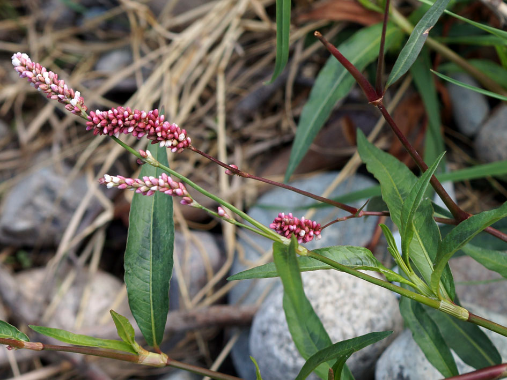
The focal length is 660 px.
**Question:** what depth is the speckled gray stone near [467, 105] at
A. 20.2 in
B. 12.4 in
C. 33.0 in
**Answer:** B

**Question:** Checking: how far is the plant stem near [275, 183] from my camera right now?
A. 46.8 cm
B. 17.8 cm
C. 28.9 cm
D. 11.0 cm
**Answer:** B

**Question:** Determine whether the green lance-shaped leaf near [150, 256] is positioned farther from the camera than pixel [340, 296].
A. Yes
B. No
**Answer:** B

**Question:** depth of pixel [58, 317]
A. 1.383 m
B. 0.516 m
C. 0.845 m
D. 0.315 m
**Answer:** D

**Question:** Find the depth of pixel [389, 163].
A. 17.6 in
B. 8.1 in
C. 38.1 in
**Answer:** B

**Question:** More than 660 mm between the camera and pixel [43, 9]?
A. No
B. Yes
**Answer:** A

